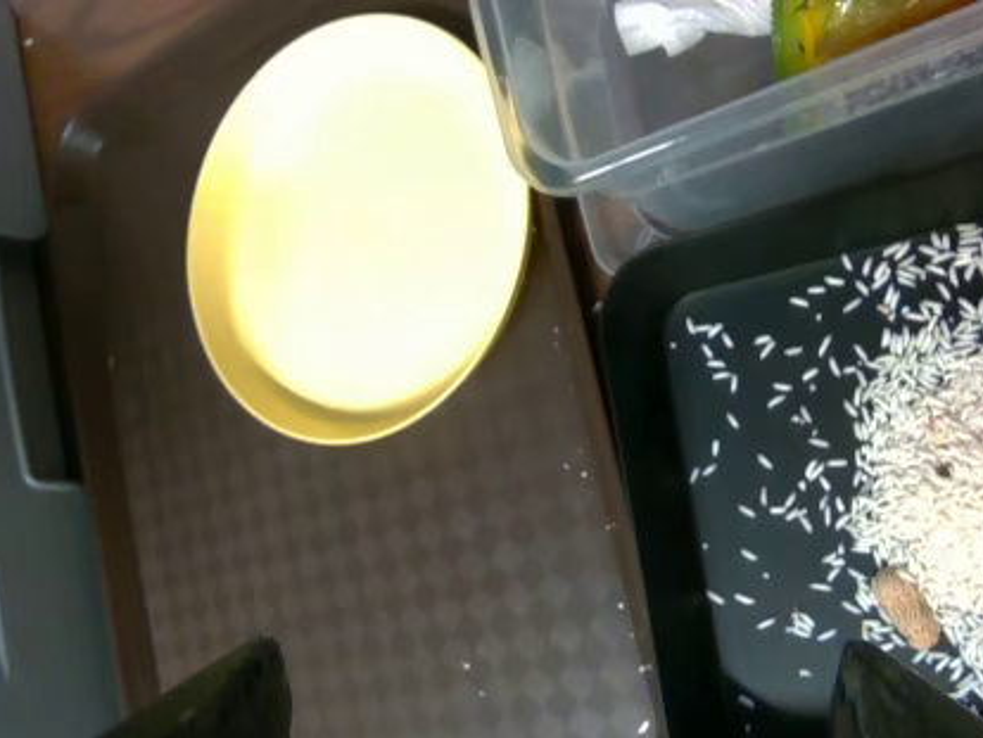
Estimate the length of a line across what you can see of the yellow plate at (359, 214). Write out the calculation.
Real size: about 17.9 cm
Opposite edges: (286, 49), (418, 415)
Size in the image = sqrt((418 - 286)^2 + (415 - 49)^2) = 389 px
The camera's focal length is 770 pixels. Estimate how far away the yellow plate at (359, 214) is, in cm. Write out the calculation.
Depth = focal length * real size / size in the image = 770 * 17.9 / 389 = 35.4 cm
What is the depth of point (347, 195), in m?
0.35
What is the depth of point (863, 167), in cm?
23.7
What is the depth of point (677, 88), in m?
0.28
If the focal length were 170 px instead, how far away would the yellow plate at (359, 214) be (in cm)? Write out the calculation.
Depth = focal length * real size / size in the image = 170 * 17.9 / 389 = 7.8 cm
